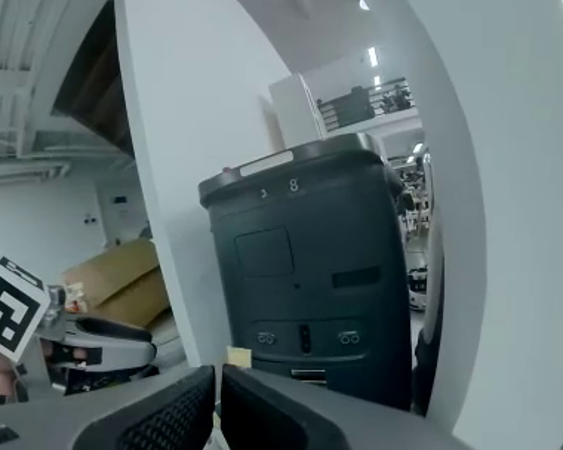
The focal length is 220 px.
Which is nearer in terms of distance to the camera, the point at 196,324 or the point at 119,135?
the point at 196,324

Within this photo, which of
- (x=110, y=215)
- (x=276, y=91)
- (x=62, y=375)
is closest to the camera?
(x=62, y=375)

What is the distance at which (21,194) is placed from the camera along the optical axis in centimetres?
172.0

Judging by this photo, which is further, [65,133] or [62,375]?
[65,133]

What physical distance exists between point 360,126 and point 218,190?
19.230ft

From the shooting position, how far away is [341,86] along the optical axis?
5190 mm

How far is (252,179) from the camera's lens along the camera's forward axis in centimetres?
54.9

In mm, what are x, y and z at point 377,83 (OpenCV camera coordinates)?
(2478, -3461, 5161)

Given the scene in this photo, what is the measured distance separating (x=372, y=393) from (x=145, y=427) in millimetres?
719

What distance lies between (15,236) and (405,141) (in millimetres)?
7804

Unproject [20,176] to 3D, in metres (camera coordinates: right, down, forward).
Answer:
(-3.384, -0.803, 1.683)

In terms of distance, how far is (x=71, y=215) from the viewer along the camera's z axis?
2.352 metres

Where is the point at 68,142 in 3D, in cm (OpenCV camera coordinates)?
(-255.6, -115.0, 192.5)

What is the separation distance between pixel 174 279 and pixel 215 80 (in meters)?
1.249

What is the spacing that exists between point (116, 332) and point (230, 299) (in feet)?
1.610

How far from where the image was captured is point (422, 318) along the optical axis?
155.5cm

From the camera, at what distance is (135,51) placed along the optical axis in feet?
2.376

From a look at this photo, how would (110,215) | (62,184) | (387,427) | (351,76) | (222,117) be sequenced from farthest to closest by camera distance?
(351,76) > (110,215) > (62,184) > (222,117) > (387,427)

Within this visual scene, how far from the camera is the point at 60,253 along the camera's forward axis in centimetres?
208.8

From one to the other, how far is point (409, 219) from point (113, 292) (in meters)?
5.091

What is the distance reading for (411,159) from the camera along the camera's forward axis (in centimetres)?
546.7

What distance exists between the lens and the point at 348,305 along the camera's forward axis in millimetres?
553

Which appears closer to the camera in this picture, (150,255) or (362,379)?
(362,379)
